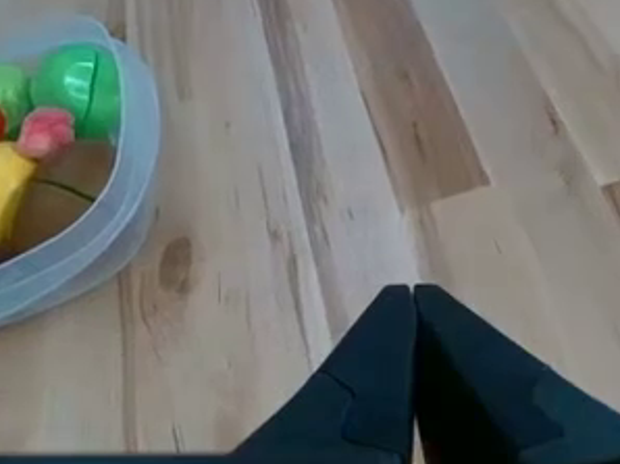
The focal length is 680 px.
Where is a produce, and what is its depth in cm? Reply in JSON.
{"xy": [75, 82], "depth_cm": 34.3}
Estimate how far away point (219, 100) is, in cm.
38.5
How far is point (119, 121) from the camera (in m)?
0.337
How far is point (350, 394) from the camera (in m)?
0.069
